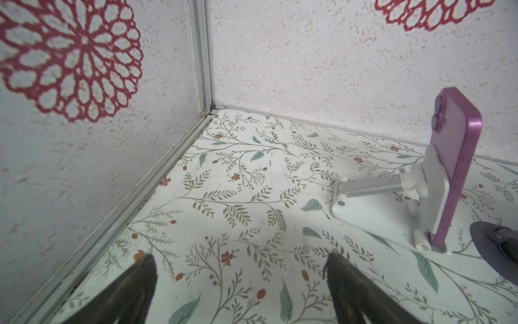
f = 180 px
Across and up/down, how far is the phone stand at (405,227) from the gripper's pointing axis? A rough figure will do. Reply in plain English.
Move the gripper 20 cm right and 8 cm down.

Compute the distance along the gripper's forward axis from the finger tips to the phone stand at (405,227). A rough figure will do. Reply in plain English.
Still 10 cm.

